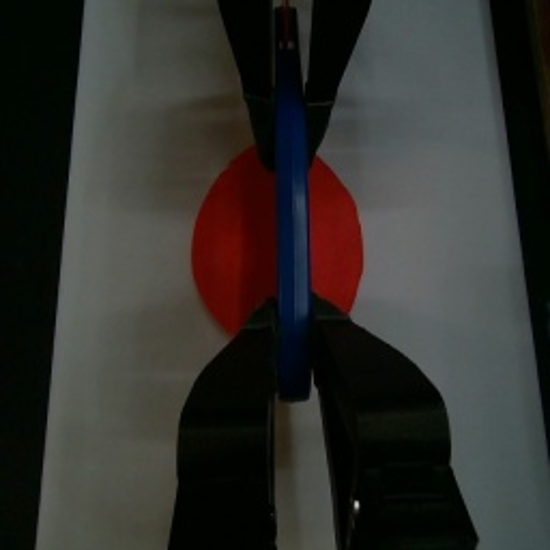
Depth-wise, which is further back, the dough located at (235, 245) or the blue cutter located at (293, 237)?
The dough.
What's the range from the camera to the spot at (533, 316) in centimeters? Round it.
18 cm.
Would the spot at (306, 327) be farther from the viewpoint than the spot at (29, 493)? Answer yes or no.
No.
